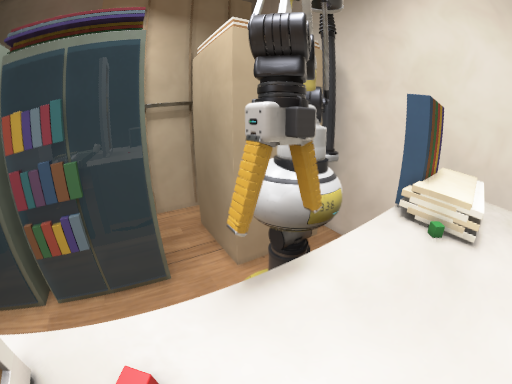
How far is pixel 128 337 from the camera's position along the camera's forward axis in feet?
0.708

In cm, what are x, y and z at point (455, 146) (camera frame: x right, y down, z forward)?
(123.1, -28.1, 94.1)

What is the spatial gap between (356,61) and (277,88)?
1.675m

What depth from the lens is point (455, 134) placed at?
0.924m

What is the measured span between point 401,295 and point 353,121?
62.96 inches

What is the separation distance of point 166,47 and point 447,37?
249.0 centimetres

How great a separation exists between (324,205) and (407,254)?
0.878 ft

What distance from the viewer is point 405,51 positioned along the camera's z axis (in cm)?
104.4

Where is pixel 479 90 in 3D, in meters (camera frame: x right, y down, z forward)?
(1.307, -0.594, 0.702)

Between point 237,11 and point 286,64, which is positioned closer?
point 286,64

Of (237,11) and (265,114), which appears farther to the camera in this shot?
(237,11)

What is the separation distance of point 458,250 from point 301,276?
41.6 cm

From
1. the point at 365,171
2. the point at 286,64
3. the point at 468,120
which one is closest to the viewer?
the point at 286,64

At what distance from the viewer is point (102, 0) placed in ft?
4.407

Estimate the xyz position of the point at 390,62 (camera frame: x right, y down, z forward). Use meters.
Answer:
(0.959, -0.923, 1.172)

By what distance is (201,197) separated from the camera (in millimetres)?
1990

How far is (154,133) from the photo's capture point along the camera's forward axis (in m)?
2.098

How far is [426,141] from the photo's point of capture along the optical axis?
0.501m

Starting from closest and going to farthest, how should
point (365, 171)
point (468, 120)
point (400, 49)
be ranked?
point (468, 120) < point (400, 49) < point (365, 171)

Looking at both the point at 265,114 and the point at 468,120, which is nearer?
the point at 265,114

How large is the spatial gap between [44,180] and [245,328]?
1.176m

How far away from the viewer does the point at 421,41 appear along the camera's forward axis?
3.005ft

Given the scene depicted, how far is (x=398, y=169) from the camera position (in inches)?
52.77
